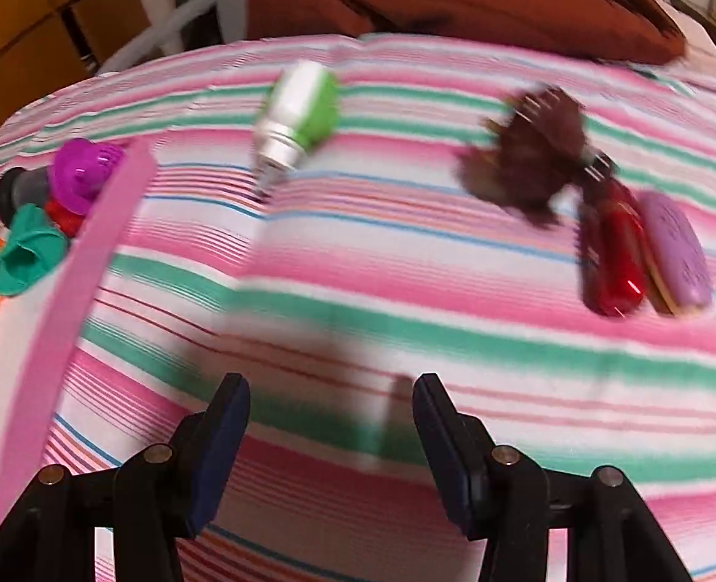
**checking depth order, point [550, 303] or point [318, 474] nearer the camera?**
point [318, 474]

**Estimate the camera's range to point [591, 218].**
about 165 millimeters

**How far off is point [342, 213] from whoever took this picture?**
about 184 millimeters

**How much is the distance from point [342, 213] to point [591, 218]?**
about 130 millimeters

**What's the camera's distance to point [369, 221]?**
about 180 millimeters

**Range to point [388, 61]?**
about 271 millimeters

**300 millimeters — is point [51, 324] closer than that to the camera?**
yes

